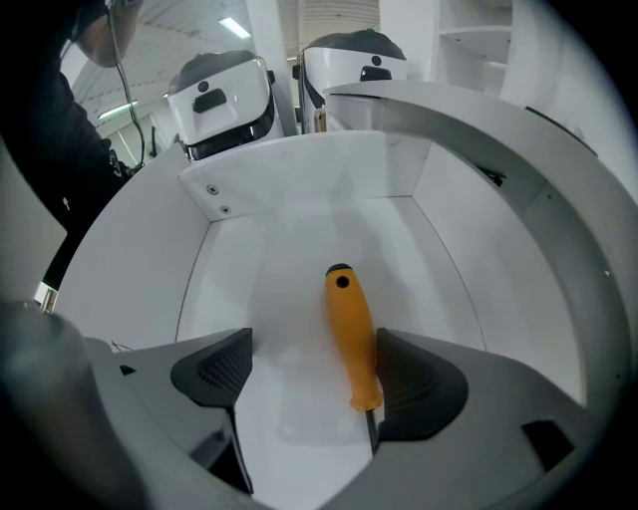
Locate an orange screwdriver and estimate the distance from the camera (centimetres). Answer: column 351, row 334, 9cm
